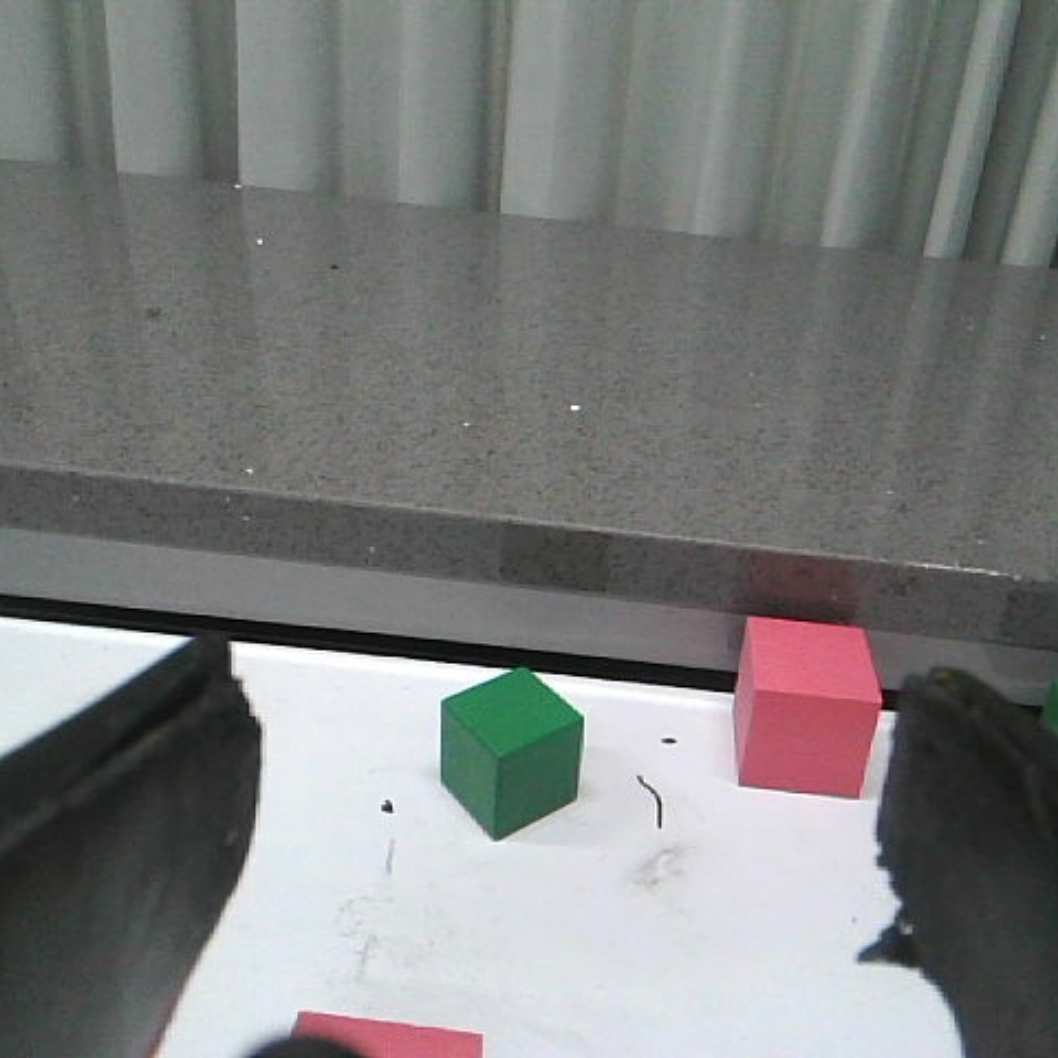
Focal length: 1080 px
Query: From the camera's view, does putting your hand on the left side of the green cube at <510, 737> and pushing move the green cube at <510, 737> toward the pink cube at <807, 684>? Return JSON.
Result: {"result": "yes"}
Query: A point further along the ray from the pink cube at <807, 684> past the green cube at <510, 737> lies on which side of the green cube at <510, 737>, left or right? Return JSON.
Result: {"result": "left"}
